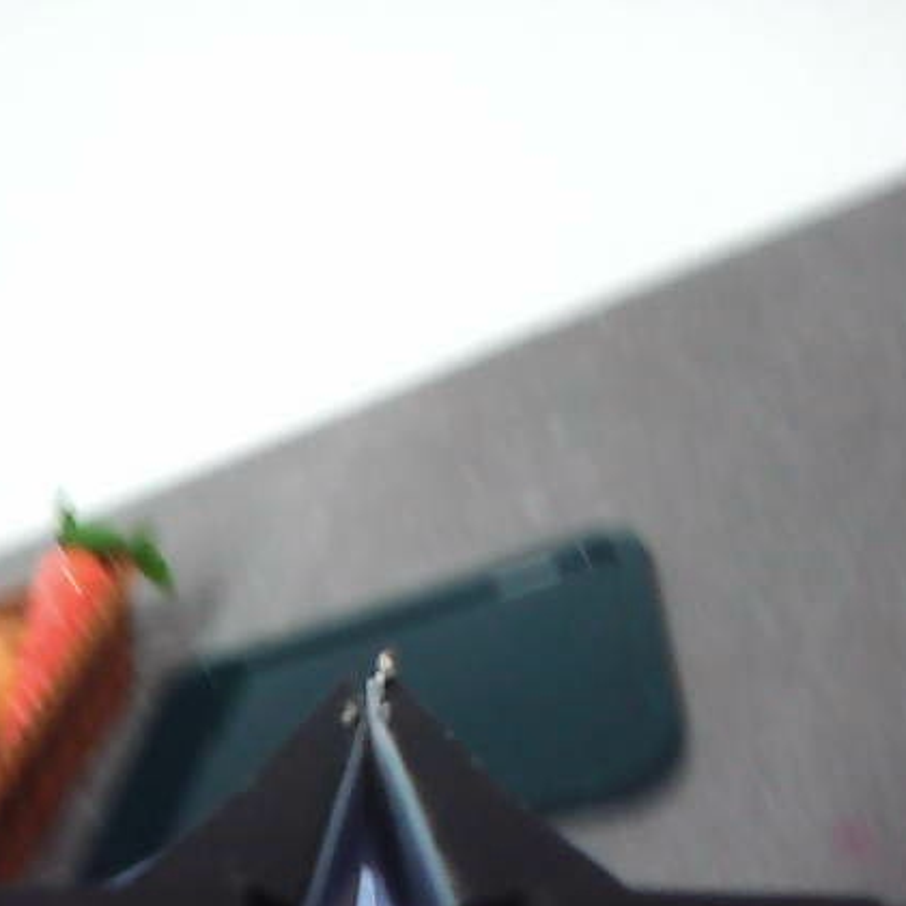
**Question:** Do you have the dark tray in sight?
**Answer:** Yes

